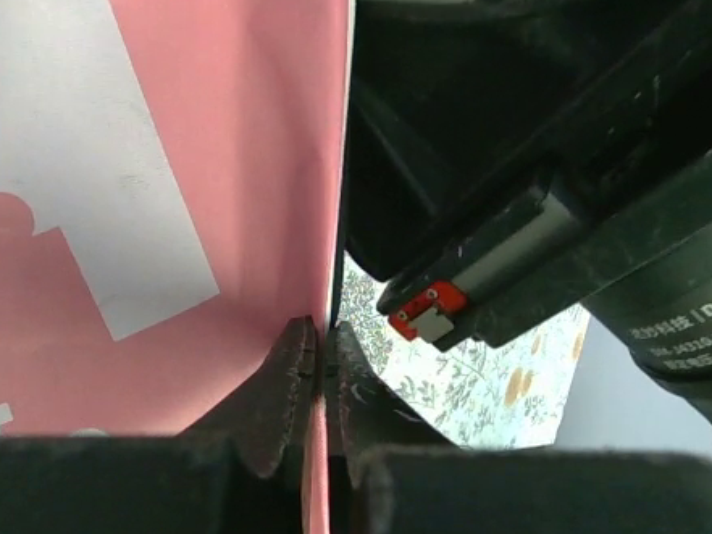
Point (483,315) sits 12.7 centimeters from the camera.
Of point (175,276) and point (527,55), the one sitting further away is point (175,276).
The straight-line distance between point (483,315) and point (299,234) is 4.2 centimeters.
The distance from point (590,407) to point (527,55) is 81.6 centimeters.
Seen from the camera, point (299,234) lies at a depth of 13.6 centimeters.
